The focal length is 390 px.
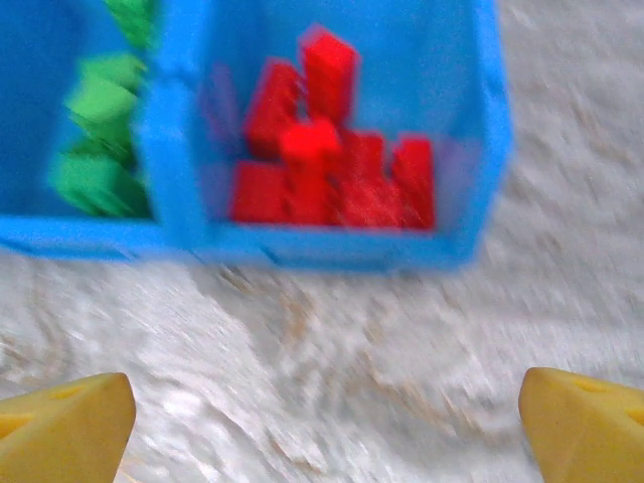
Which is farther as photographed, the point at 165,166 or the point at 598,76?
the point at 598,76

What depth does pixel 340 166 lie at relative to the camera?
0.259 meters

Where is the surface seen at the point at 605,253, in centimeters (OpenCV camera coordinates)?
(19.2, 0.8, 26.5)

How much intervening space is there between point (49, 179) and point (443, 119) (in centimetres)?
27.8

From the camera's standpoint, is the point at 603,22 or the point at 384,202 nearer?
the point at 384,202

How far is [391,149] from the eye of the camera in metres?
0.289

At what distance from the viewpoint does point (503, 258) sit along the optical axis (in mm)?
265

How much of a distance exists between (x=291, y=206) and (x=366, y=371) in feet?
0.367

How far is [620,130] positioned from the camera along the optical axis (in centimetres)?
29.6

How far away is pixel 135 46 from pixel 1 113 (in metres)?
0.112

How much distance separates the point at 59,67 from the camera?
0.307 meters

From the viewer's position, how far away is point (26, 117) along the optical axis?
0.898ft

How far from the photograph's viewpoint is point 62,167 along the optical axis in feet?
0.706

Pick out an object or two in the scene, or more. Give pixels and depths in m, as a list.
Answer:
- red legos (332, 171): 0.249 m

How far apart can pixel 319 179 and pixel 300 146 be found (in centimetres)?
2.7

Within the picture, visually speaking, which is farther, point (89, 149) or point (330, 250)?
point (89, 149)

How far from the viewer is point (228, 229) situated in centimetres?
21.4

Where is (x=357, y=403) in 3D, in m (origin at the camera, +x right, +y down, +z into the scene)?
(0.021, 0.097, 0.237)
